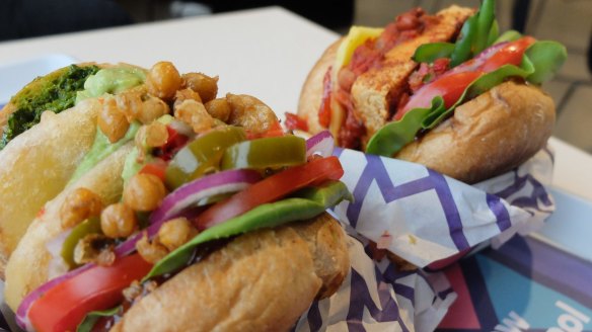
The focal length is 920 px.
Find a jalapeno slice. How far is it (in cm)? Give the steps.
Pixel: (266, 153)
Edges: (222, 158), (305, 149)
Apparent size = √((305 - 222)² + (158 - 149)²) = 83 px
Physical size ≈ 3.2 cm
Depth = focal length · physical size / apparent size = 920 · 3.2 / 83 = 35.5 cm
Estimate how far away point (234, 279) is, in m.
0.336
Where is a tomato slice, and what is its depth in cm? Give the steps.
Pixel: (272, 189)
Edges: (195, 222), (339, 161)
Apparent size = √((339 - 195)² + (222 - 161)²) = 156 px
Physical size ≈ 6.0 cm
Depth = focal length · physical size / apparent size = 920 · 6.0 / 156 = 35.4 cm
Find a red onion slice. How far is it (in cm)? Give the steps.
Pixel: (192, 198)
Edges: (116, 248), (253, 170)
Apparent size = √((253 - 116)² + (248 - 170)²) = 158 px
Physical size ≈ 5.8 cm
Depth = focal length · physical size / apparent size = 920 · 5.8 / 158 = 33.8 cm
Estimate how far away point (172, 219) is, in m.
0.336
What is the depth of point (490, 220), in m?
0.463
